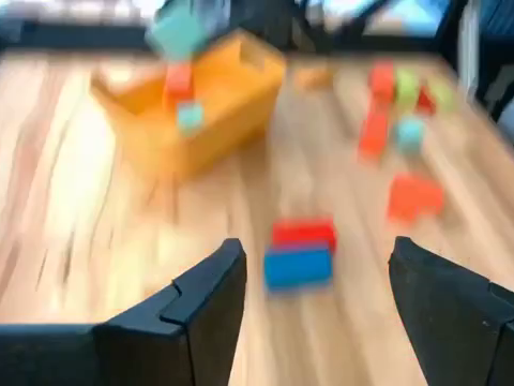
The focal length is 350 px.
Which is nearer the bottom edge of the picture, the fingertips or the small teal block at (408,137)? The fingertips are nearer the bottom of the picture than the small teal block at (408,137).
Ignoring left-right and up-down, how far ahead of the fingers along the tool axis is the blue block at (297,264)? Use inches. In the pointing direction, the distance still to close between the jaws and the blue block at (297,264) is 7.1 in.
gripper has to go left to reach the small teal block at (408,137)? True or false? False
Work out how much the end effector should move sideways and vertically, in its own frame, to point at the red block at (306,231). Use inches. The alignment correction needed for the red block at (306,231) in gripper coordinates is 0.4 in right and 3.7 in down.
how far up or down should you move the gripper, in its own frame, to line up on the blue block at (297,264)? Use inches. The TCP, moving up or down in the end effector's frame to center on the blue block at (297,264), needs to go 4.4 in down.
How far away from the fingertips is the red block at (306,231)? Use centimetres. Right now, the red block at (306,231) is 23.4 cm from the gripper tips.
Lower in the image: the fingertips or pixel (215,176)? The fingertips are lower in the image.
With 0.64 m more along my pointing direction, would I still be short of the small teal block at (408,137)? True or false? False
